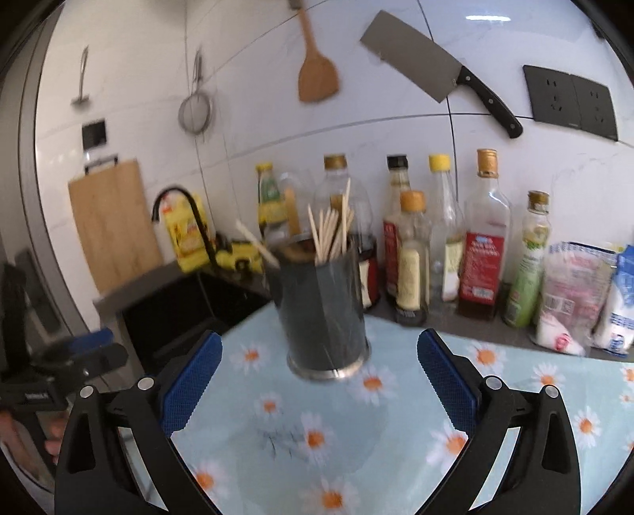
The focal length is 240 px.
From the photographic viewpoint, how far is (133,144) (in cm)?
55.2

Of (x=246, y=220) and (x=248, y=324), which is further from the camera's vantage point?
(x=246, y=220)

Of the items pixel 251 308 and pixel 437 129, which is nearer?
pixel 437 129

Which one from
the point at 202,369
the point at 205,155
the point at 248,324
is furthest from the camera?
the point at 205,155

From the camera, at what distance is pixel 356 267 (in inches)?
10.25

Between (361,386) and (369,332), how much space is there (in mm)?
104

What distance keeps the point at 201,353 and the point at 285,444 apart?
0.197 metres

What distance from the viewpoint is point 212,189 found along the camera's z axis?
76.4 centimetres

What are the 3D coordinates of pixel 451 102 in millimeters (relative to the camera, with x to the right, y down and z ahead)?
(204, -244, 266)

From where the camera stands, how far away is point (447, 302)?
13.62 inches

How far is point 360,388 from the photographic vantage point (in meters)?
0.267

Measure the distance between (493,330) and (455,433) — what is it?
18.6cm

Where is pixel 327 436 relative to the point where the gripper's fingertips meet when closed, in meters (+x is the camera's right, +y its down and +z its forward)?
(0.010, 0.148, 0.083)

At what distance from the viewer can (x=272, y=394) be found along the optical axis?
0.276m

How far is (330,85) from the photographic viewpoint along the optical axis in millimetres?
362

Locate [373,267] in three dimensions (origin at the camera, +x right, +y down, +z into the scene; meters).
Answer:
(0.093, 0.007, 0.389)

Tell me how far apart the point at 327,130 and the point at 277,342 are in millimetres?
395

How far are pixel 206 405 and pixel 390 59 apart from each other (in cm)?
58.7

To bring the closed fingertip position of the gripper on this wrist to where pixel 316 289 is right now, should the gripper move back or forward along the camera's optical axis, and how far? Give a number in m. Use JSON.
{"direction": "forward", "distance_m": 0.107}

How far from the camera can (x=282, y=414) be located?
24.6cm

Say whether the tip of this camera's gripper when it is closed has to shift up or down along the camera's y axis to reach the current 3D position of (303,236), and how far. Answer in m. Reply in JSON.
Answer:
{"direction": "up", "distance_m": 0.072}

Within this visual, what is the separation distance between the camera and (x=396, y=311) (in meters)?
0.362

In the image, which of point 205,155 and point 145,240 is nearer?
point 145,240

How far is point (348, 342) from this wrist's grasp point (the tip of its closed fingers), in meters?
0.160

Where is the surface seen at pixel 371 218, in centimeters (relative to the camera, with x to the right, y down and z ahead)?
(8.7, -7.0, 37.5)

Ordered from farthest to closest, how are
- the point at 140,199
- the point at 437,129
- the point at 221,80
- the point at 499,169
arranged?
the point at 140,199 → the point at 221,80 → the point at 437,129 → the point at 499,169

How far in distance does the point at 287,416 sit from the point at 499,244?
1.141 ft
